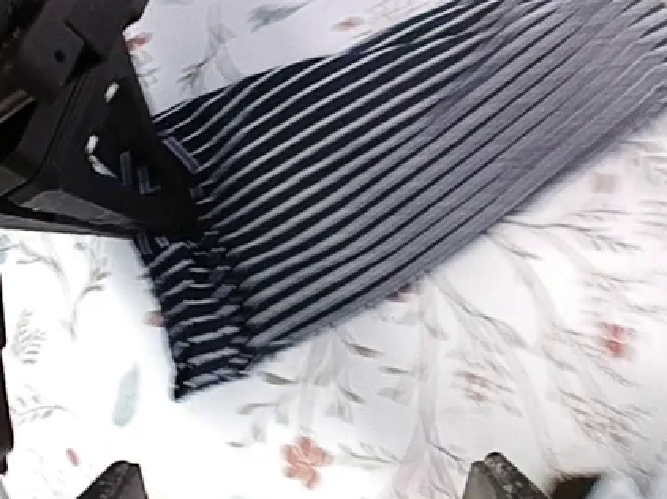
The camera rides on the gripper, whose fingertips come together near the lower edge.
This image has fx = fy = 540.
Quick sanity check: is the striped cloth located at [348, 168] closer than 9.1 centimetres to the end effector tips? Write 1 for yes and 0 for no. 0
